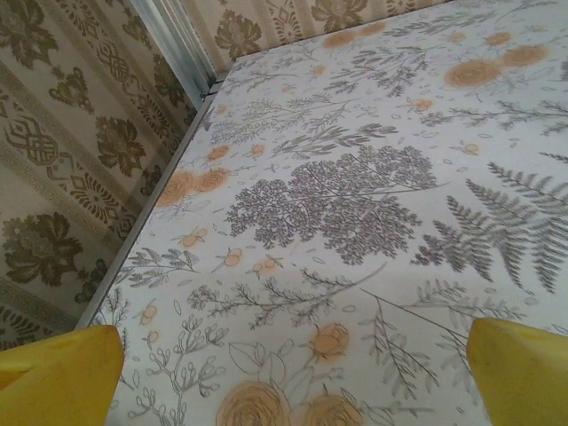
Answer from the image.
The depth of the metal rail at column 178, row 35 is 0.463 meters.
Of the pair the spot at pixel column 358, row 151 and the spot at pixel column 274, row 276, the one farther out is the spot at pixel column 358, row 151.
Checking the spot at pixel column 206, row 214 against the spot at pixel column 21, row 393, the one with less depth is the spot at pixel column 21, row 393.
